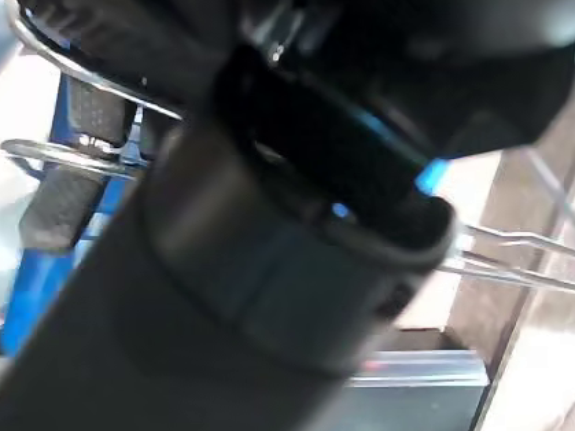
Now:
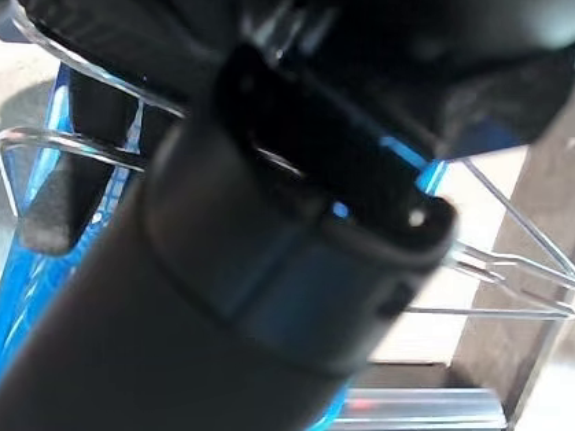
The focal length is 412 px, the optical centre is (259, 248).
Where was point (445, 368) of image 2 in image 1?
[438, 333]
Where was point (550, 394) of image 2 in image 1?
[533, 355]
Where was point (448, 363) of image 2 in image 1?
[441, 328]
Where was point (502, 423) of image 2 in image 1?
[485, 381]
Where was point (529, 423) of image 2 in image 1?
[511, 381]
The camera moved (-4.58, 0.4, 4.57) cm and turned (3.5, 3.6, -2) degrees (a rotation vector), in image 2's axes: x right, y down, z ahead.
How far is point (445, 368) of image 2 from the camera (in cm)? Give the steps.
Same point in image 1: (438, 333)
Lens distortion: small
With the camera's turn undone = (438, 333) rotated by (-3.5, -3.6, 2) degrees = (407, 363)
Shift in x = 407 − 445 = -38 px
Pixels from centre = 407 − 259 = 148 px
Depth = (focal length × move right − pixels from centre × move ahead) / shift = (412 × (-4.58) − 148 × 4.57) / (-38) = (-1886.96 − 676.36) / (-38) = -2563.32 / (-38) = 67.5 cm
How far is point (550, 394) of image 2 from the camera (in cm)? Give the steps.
Same point in image 1: (533, 355)
Lens distortion: small
With the camera's turn undone = (533, 355) rotated by (-3.5, -3.6, 2) degrees = (497, 387)
Shift in x = 497 − 550 = -53 px
Pixels from centre = 497 − 259 = 238 px
Depth = (focal length × move right − pixels from centre × move ahead) / shift = (412 × (-4.58) − 238 × 4.57) / (-53) = (-1886.96 − 1087.66) / (-53) = -2974.62 / (-53) = 56.1 cm
